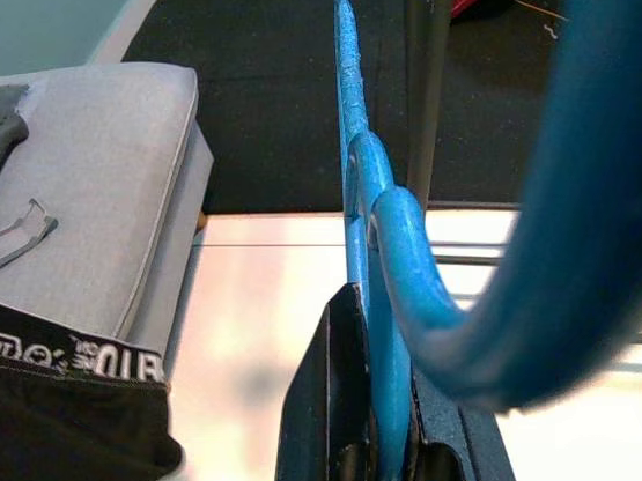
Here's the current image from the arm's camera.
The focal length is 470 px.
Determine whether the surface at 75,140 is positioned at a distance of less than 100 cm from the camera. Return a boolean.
True
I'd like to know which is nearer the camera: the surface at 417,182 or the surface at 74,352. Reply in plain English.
The surface at 74,352 is in front.
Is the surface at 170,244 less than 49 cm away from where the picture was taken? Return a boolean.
False
